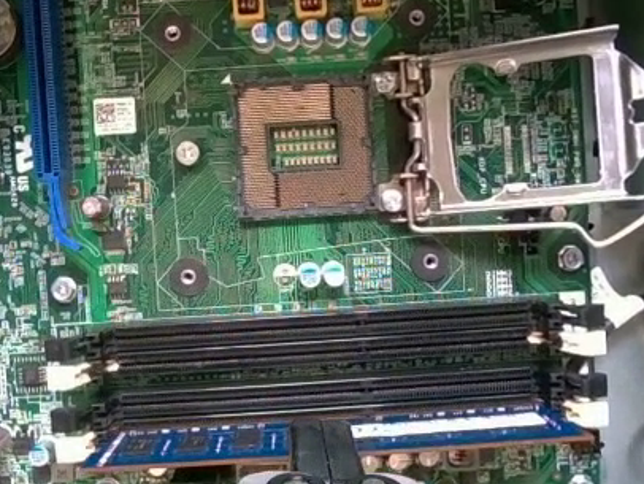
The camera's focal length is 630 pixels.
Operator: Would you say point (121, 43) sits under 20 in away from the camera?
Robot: Yep.
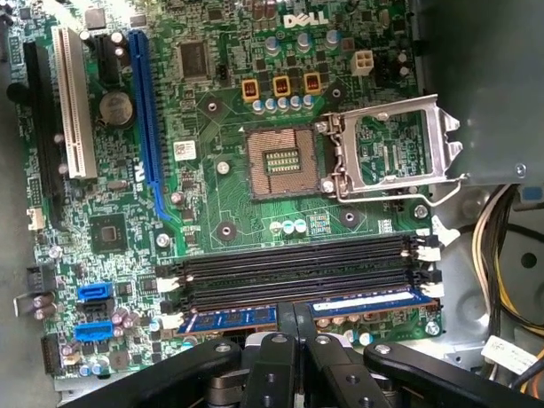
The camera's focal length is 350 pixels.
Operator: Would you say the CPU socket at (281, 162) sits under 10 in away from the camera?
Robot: Yep.
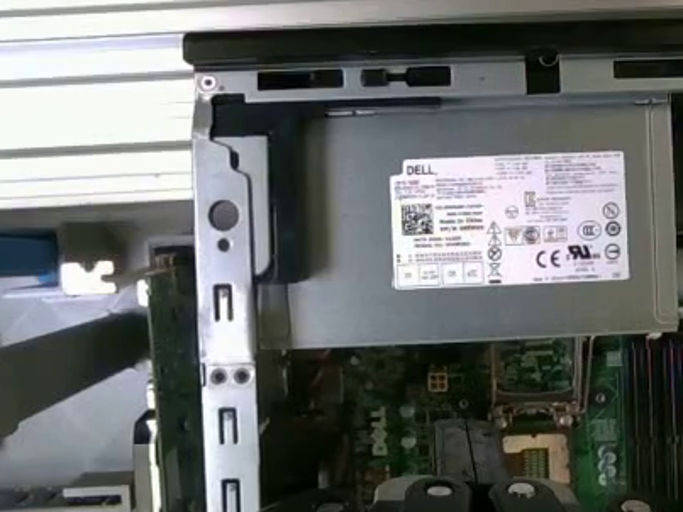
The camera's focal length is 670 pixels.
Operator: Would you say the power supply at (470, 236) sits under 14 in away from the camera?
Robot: Yep.
